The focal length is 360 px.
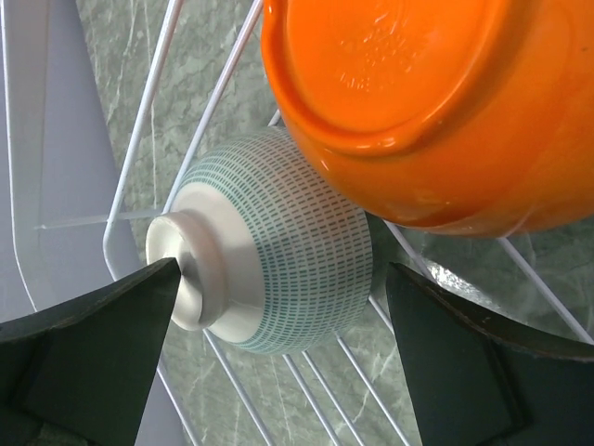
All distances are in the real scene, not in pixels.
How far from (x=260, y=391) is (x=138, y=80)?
0.261 metres

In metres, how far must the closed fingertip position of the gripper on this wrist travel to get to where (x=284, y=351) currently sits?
0.039

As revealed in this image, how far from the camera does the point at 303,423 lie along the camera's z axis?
0.252 metres

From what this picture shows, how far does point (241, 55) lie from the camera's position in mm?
204

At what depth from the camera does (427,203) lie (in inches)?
3.21

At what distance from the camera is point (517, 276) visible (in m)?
0.135

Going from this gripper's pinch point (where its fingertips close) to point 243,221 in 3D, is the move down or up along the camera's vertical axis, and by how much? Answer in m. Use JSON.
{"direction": "up", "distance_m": 0.019}

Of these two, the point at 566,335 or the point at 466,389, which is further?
the point at 566,335

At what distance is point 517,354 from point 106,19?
361 millimetres

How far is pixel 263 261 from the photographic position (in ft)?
0.439

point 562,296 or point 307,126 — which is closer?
point 307,126

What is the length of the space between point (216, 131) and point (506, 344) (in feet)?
0.681

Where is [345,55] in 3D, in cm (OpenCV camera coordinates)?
(1.0, -3.4, 7.3)

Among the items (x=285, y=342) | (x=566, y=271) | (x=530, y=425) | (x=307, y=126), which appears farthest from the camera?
(x=285, y=342)

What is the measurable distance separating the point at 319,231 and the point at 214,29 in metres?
0.151

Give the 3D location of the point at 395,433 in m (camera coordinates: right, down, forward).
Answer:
(0.055, 0.113, 0.196)

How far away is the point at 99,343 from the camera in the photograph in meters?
0.092

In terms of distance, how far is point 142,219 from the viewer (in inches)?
13.56

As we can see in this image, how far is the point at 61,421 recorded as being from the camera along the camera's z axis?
78mm

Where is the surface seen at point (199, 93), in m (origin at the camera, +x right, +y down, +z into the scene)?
(-0.064, -0.087, 0.238)

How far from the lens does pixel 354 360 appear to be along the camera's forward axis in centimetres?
20.2

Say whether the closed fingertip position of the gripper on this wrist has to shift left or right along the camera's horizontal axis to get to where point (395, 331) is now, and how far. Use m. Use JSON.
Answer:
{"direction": "right", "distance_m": 0.043}

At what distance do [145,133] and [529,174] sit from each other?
0.295 metres

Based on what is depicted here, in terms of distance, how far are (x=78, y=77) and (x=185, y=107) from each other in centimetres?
20.8

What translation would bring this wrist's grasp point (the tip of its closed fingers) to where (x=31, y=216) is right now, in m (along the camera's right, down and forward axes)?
(-0.110, -0.021, 0.008)

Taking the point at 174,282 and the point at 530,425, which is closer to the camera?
the point at 530,425

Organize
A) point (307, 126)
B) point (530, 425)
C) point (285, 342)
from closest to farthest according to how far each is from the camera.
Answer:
point (530, 425) → point (307, 126) → point (285, 342)
